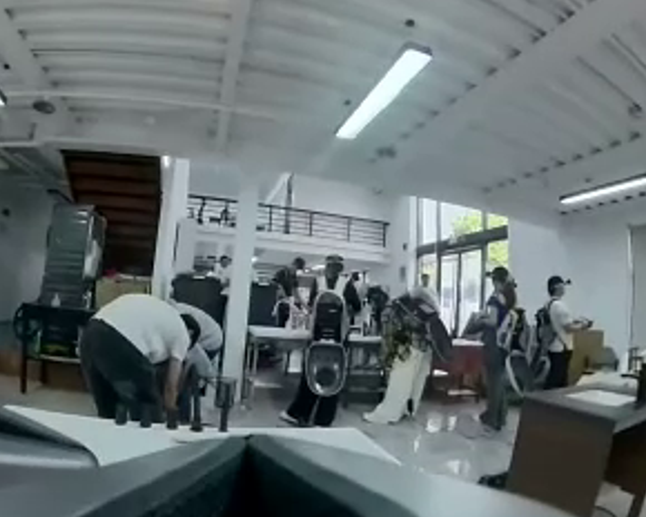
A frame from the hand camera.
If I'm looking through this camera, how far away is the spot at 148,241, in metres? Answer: Approximately 3.702 m.
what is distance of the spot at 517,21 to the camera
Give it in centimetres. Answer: Its depth is about 177.7 cm.
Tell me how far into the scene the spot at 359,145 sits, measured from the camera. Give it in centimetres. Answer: The camera is 356.2 cm from the spot at 359,145.
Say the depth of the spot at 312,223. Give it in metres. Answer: I'd say 4.503 m.
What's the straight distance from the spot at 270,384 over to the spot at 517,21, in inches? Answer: Approximately 151.7 in.
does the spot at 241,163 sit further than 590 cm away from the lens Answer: no
